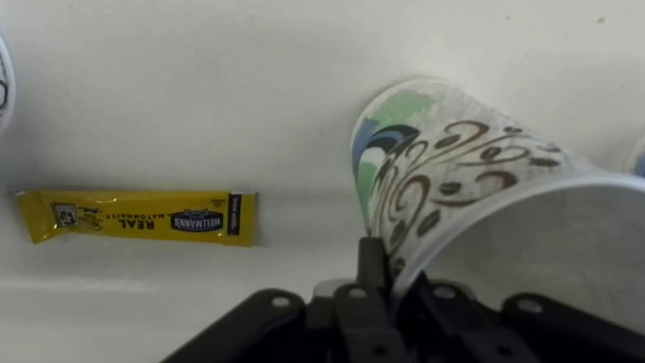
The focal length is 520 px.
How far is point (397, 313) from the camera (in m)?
0.140
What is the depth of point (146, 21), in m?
0.209
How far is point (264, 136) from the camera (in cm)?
24.0
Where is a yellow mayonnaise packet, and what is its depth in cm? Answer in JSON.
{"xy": [135, 215], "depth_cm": 25.3}
